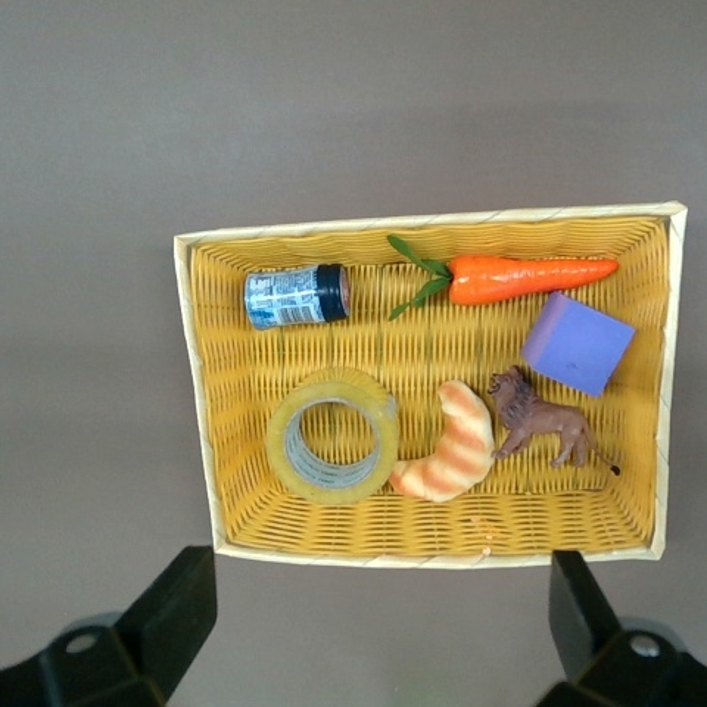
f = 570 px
(1) Say whether the croissant located at (444,475) is left of the gripper. True or false?
Solution: false
(2) What's the horizontal offset of the basket located at (532,508) from the tool tip in this view? Write numbers in words.
Solution: right: four inches
(3) The tape located at (323,482) within 6 inches of the fingers' ends? True or false?
Solution: false
(4) How far must I push the gripper forward so the fingertips line up with the croissant located at (444,475)? Write numbers in words.
Solution: thirteen inches
